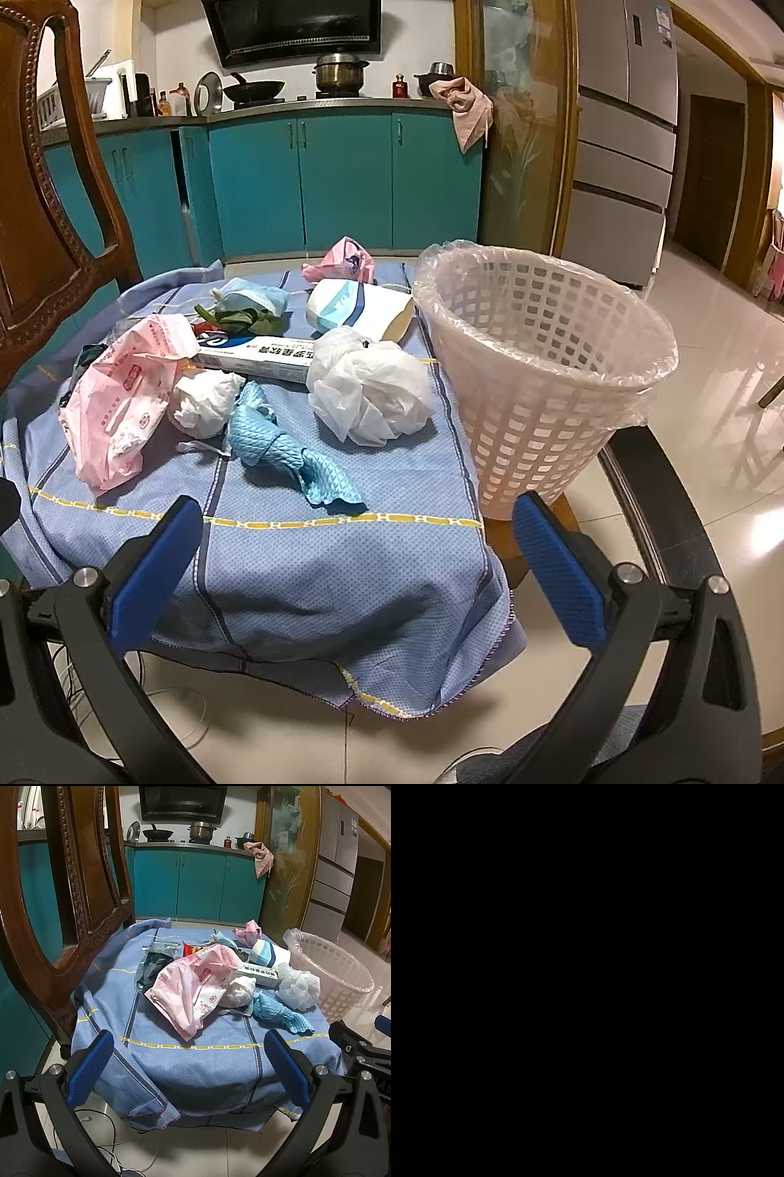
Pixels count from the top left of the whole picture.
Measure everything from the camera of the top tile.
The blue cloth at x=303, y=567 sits 174 millimetres from the camera.
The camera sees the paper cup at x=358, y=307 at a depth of 329 millimetres.
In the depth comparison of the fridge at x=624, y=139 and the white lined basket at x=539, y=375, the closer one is the white lined basket.
